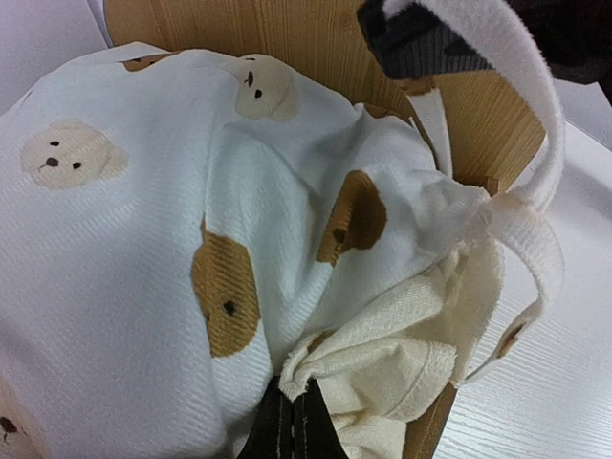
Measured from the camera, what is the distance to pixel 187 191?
87 mm

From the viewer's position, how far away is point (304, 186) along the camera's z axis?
10.8cm

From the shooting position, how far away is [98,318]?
6.5 centimetres

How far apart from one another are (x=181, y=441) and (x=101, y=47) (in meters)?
0.365

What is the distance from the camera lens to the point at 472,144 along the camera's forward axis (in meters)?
0.198

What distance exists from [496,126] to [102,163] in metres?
0.215

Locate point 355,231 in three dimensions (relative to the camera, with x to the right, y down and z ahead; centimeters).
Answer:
(1.9, 0.3, 10.3)

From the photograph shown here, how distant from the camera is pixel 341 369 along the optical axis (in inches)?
3.67

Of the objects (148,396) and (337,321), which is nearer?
(148,396)

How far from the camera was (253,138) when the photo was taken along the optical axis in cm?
10.8

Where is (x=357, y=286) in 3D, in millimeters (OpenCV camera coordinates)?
(19, 19, 98)

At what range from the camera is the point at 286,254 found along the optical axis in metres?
0.096

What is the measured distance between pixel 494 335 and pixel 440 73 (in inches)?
10.53

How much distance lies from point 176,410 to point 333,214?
0.233 feet

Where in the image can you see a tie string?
[549,117]

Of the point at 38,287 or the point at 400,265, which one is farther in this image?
the point at 400,265

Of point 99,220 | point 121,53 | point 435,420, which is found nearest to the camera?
point 99,220

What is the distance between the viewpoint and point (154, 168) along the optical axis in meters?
0.094
